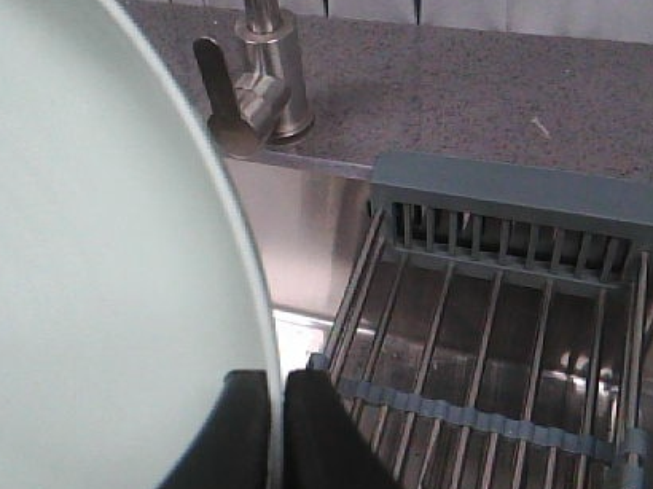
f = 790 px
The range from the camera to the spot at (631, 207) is 515 millimetres.
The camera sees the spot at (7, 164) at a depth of 149 millimetres.
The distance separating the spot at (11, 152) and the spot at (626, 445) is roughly 374 millimetres.
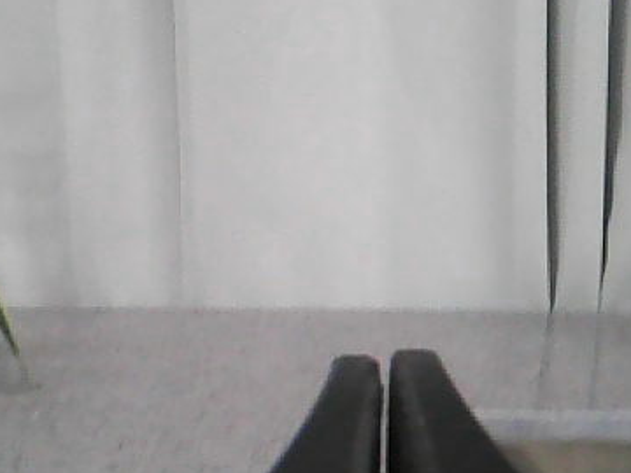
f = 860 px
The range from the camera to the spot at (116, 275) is 648 millimetres.
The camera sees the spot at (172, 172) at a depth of 630 millimetres.
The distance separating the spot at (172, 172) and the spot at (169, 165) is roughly 6 millimetres.
